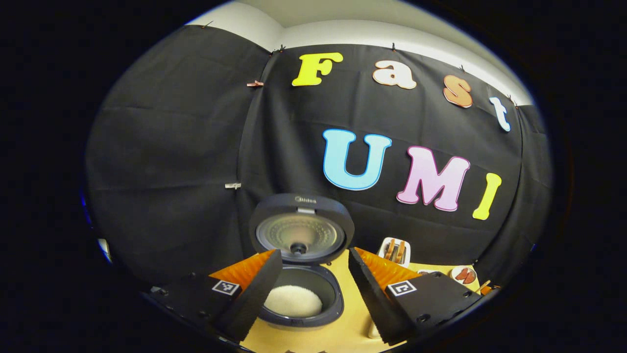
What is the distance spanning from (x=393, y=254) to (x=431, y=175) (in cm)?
41.9

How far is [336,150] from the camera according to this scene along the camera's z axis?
0.72 metres

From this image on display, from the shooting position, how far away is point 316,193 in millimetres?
778

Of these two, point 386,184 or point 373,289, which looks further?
point 386,184

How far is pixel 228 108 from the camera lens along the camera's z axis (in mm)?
696

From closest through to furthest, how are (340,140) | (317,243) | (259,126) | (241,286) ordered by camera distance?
(241,286) → (317,243) → (340,140) → (259,126)

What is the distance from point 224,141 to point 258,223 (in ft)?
2.26

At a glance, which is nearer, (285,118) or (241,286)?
(241,286)

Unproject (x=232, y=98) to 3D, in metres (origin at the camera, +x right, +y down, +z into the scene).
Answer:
(-0.474, -0.535, 0.696)

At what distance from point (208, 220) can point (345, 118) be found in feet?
3.18

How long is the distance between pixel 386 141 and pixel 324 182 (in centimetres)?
36.9

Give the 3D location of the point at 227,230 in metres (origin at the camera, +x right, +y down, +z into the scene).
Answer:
(-0.571, 0.371, 0.853)

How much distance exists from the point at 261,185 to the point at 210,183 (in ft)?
0.99

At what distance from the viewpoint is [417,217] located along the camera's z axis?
0.61 meters

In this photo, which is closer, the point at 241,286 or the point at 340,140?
the point at 241,286

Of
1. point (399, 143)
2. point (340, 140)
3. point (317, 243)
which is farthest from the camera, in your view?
point (340, 140)

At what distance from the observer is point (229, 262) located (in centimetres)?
87.2

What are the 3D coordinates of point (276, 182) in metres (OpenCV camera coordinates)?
(-0.213, 0.015, 0.833)

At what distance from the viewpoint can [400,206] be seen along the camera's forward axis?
2.091 feet

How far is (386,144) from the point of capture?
631 millimetres

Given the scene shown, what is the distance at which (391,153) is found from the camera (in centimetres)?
63.0

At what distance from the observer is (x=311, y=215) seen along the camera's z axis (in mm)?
276

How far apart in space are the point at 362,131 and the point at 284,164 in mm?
422
